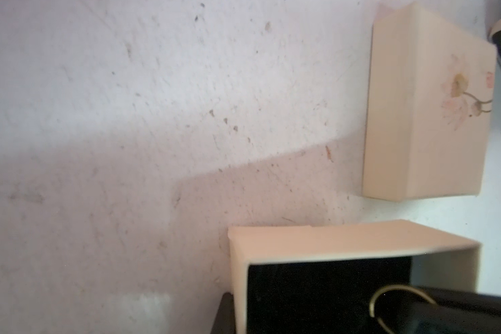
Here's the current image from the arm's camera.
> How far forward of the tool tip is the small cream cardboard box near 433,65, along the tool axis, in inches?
around 2.4 inches
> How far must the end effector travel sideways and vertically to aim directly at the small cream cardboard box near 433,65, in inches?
right: 3.8 inches, up: 3.3 inches
